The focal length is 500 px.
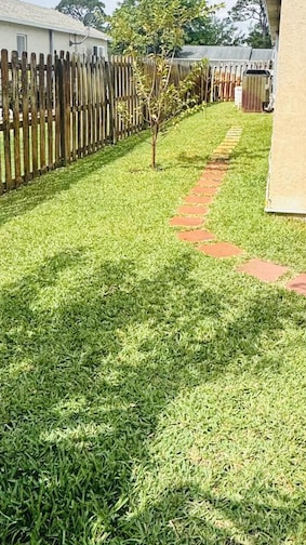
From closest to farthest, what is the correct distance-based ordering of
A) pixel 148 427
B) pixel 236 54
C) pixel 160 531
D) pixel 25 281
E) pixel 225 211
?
pixel 160 531, pixel 148 427, pixel 25 281, pixel 225 211, pixel 236 54

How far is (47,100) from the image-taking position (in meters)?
8.05

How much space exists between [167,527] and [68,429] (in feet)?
2.47

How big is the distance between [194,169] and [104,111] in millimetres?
3121

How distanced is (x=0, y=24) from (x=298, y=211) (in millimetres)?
18467

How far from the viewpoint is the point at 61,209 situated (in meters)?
6.53

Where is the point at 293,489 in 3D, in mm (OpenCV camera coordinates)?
(649, 950, 2536)

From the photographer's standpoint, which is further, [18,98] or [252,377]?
[18,98]

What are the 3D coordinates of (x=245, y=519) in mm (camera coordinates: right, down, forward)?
(401, 1005, 2388)

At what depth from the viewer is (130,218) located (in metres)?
6.20

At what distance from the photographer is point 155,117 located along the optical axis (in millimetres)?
9234

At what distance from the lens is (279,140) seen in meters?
5.78

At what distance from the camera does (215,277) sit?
464 centimetres

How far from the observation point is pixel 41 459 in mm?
2686

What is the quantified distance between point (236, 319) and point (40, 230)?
9.04 feet

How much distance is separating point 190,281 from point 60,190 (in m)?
3.60

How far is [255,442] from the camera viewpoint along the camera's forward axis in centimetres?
279

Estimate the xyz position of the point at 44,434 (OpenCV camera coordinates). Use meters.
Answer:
(-0.55, 0.79, 2.85)

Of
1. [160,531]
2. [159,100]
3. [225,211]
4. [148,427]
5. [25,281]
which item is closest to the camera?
[160,531]

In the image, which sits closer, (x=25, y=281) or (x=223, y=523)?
(x=223, y=523)

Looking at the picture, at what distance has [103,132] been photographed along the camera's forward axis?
11127 millimetres

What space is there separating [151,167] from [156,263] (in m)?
4.63
